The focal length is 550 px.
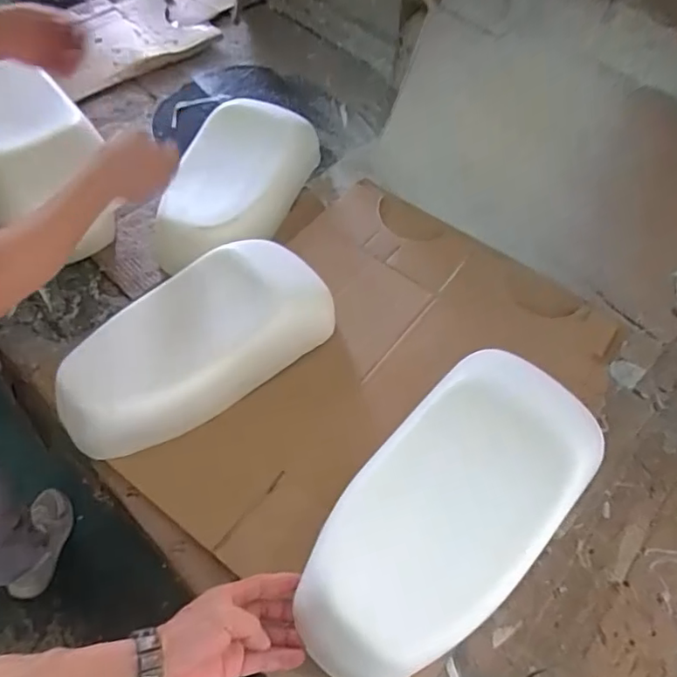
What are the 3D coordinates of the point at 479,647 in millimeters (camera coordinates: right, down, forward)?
(161, 354, 624)

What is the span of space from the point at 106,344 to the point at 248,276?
195mm

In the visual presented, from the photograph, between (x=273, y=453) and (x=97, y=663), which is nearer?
(x=97, y=663)

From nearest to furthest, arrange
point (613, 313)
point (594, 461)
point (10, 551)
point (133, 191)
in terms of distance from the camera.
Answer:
1. point (594, 461)
2. point (133, 191)
3. point (613, 313)
4. point (10, 551)

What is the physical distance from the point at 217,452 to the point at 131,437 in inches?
4.05

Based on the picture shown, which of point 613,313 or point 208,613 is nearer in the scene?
point 208,613

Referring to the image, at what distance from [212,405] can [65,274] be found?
34.8cm

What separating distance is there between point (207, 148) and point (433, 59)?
0.415m

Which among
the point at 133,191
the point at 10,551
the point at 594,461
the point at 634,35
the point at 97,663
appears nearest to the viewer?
the point at 97,663

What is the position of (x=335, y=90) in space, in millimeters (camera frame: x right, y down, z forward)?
(-5, -502, 1127)

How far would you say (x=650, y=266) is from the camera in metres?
0.846

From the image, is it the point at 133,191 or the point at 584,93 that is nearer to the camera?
the point at 133,191

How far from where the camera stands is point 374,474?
0.534 metres

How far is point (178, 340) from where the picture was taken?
682 mm

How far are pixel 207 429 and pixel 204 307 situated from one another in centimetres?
15.4

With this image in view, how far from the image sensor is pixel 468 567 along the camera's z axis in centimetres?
47.6

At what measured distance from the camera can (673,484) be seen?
0.762 metres

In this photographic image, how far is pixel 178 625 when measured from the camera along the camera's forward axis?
442 mm

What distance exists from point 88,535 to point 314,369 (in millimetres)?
935

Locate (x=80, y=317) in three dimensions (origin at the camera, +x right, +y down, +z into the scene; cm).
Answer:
(-38.1, -3.1, 82.0)

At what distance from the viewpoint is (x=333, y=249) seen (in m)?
0.887

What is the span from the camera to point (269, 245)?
30.34 inches

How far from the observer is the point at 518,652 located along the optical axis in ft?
2.044
